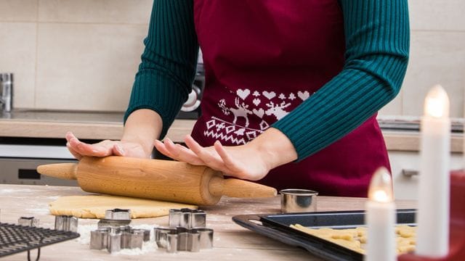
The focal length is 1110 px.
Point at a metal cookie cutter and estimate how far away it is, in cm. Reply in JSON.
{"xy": [184, 238], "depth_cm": 156.1}
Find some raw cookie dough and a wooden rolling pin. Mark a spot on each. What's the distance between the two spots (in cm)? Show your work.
Raw cookie dough: pixel (110, 204), depth ≈ 193.2 cm
Wooden rolling pin: pixel (155, 180), depth ≈ 195.4 cm
Offset in the image plane ≈ 8.7 cm
Depth offset = 195.4 - 193.2 = 2.2 cm
Total distance = √(offset in the image plane² + depth offset²) = √(8.7² + 2.2²) = 9.0 cm
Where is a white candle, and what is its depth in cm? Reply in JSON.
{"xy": [434, 177], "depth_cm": 103.4}
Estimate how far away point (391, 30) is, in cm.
205.1
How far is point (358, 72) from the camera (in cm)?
202.0
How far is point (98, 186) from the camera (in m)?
2.036
